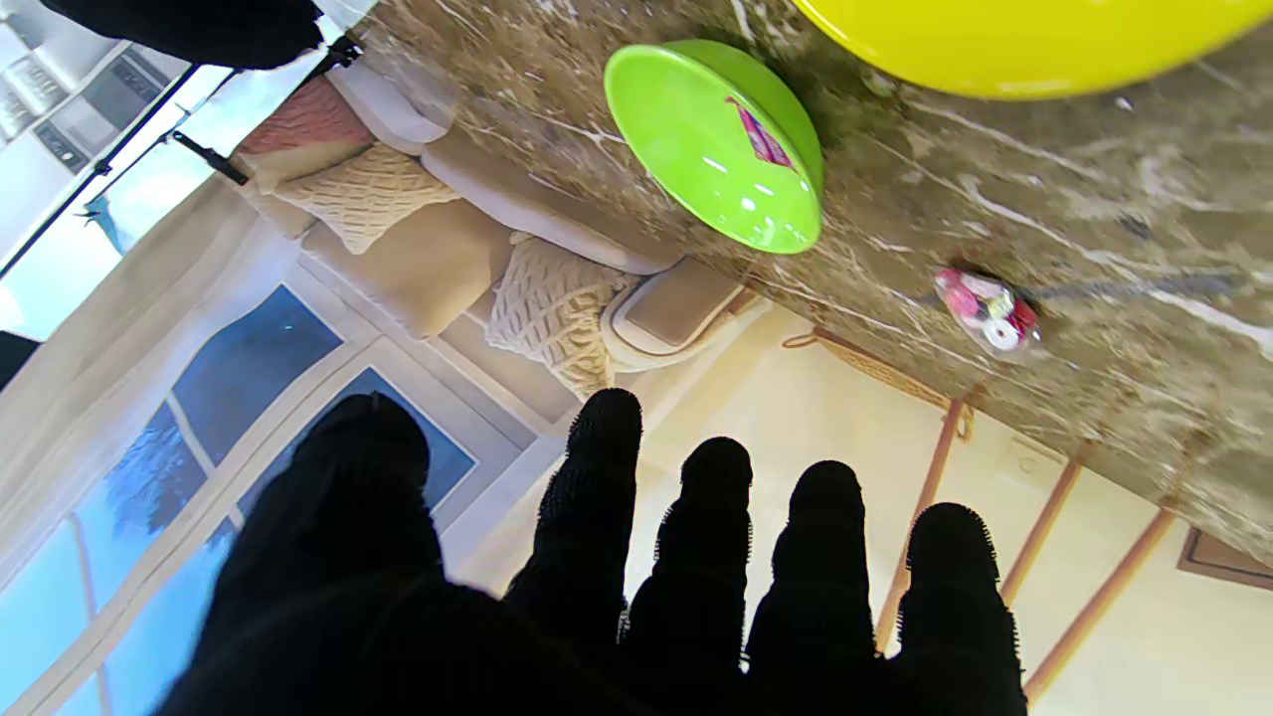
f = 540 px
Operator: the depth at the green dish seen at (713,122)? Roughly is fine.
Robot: 31 cm
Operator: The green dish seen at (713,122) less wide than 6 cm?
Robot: no
